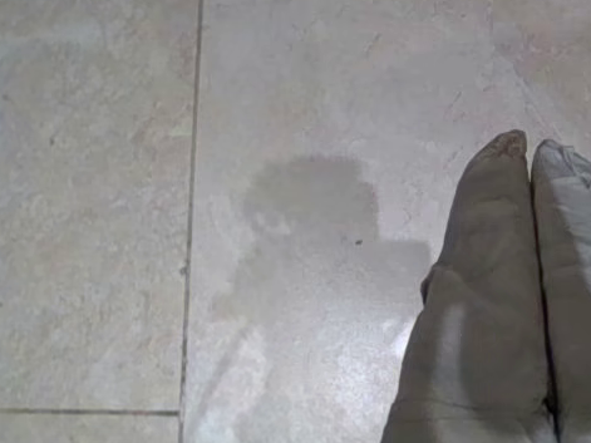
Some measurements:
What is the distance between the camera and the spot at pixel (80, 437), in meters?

About 0.664 m

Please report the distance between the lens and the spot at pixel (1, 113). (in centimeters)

About 69.5 cm

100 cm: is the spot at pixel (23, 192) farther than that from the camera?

No

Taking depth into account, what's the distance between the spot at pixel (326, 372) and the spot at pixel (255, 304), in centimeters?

About 7.5 cm

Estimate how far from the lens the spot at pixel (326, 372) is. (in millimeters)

About 632 mm

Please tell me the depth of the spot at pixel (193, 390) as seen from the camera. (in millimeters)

About 650 mm

